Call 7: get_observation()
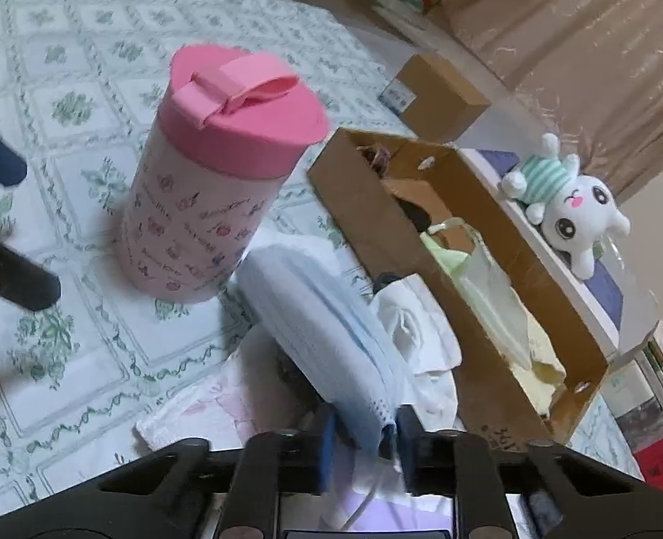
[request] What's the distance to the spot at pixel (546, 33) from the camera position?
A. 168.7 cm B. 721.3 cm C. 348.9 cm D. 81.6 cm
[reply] A.
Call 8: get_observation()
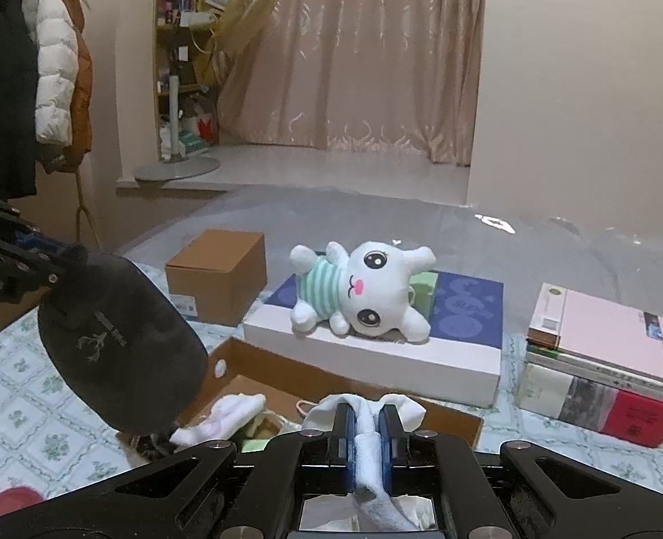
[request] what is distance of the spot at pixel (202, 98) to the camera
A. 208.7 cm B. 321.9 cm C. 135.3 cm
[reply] A.
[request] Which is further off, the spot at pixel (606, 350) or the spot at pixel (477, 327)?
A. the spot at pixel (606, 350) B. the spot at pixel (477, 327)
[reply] B.
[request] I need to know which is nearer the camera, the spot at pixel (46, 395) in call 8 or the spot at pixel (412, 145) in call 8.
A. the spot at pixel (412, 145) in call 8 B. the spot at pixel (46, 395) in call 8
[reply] B.
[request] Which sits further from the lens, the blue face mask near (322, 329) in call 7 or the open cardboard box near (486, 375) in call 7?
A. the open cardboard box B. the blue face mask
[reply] A.
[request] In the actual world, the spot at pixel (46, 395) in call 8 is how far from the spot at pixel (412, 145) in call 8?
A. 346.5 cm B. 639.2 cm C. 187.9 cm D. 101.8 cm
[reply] C.
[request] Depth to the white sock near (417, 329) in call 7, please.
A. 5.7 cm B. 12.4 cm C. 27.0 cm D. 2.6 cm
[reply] C.
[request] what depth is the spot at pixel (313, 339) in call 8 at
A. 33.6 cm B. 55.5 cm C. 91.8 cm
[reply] B.
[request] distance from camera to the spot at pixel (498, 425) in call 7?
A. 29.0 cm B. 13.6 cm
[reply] A.
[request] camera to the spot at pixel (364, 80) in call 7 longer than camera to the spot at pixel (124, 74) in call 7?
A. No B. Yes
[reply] B.
